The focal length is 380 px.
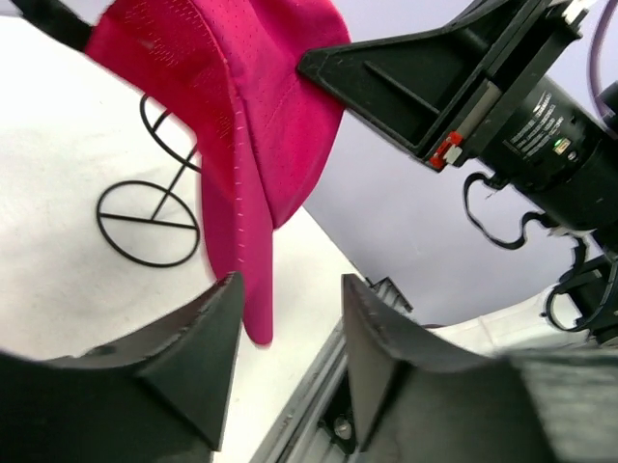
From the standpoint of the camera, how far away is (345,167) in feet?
2.671

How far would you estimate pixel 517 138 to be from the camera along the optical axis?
0.207 meters

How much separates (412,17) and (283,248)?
46.2 cm

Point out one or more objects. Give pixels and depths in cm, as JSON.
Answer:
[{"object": "hanging brim", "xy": [237, 145], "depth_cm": 15.9}]

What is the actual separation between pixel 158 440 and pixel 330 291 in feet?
2.144

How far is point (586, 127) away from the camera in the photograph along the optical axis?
207mm

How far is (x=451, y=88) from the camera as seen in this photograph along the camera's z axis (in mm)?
201

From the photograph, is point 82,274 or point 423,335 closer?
point 423,335

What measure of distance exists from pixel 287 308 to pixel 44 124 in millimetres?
429

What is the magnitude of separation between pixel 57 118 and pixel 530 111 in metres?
0.576

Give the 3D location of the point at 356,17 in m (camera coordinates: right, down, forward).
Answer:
(0.091, -0.401, 0.692)

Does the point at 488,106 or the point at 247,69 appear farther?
the point at 488,106

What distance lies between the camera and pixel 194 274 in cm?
52.9

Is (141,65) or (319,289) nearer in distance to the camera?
(141,65)

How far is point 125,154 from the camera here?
0.566 m

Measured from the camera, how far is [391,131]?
0.206 meters

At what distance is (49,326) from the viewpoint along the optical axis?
0.377m

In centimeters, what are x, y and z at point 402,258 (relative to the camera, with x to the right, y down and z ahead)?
(21.0, 5.1, 83.8)
